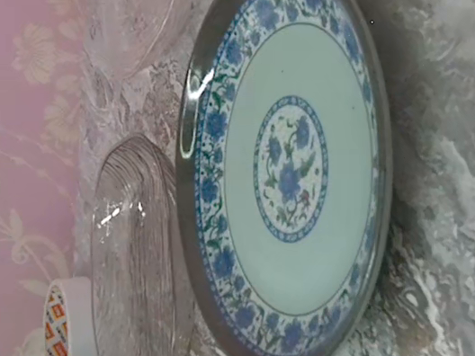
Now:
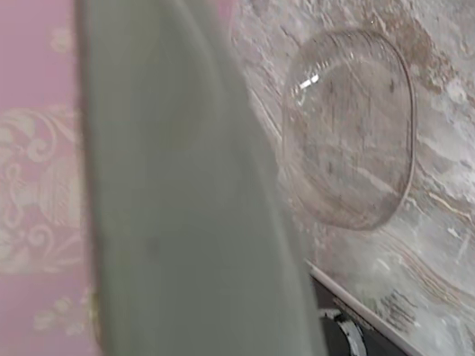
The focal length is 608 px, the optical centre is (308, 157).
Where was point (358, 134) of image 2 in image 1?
[156, 275]
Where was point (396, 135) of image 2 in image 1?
[186, 270]
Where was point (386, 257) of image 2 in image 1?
out of view
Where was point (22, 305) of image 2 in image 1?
out of view
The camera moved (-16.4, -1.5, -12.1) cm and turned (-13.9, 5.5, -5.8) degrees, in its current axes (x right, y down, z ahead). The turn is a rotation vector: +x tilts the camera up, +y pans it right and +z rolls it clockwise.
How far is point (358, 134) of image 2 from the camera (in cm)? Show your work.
In image 1: (156, 275)
Lens distortion: small, but non-square pixels can throw off triangulation
Depth ≈ 47.5 cm
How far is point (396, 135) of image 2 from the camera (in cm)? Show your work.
In image 1: (186, 270)
Lens distortion: small, but non-square pixels can throw off triangulation
Depth ≈ 44.6 cm
